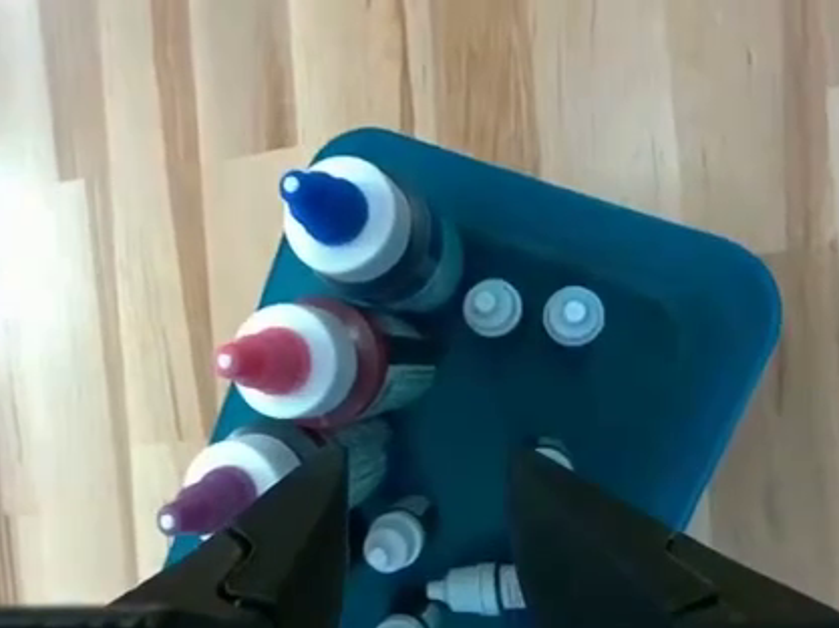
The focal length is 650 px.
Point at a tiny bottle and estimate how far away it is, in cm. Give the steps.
Pixel: (367, 234)
Edge pixels: (333, 285), (400, 190)
Apparent span = √((400 − 333)² + (285 − 190)²) = 116 px
Real span ≈ 2.6 cm
Distance = focal length × real span ÷ apparent span = 650 × 2.6 ÷ 116 = 14.6 cm
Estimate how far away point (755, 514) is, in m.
0.209
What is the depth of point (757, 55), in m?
0.208
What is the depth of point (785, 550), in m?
0.206
